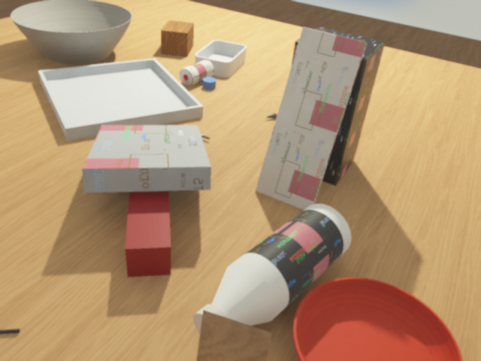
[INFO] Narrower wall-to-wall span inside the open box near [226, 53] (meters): 0.070 metres
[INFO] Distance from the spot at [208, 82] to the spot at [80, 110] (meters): 0.228 metres
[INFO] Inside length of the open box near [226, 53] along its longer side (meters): 0.109 metres
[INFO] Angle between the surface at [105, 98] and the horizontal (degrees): 0 degrees
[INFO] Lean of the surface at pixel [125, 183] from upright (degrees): 14 degrees
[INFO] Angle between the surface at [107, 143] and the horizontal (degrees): 14 degrees
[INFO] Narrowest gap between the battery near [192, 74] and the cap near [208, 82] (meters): 0.005 metres
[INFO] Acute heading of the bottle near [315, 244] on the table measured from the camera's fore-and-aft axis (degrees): 38 degrees
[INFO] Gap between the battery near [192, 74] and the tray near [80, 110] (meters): 0.016 metres
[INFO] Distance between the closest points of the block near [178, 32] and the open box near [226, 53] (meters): 0.040 metres
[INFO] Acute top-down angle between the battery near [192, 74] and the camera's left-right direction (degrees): 54 degrees
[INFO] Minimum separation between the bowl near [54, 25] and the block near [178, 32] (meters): 0.061 metres
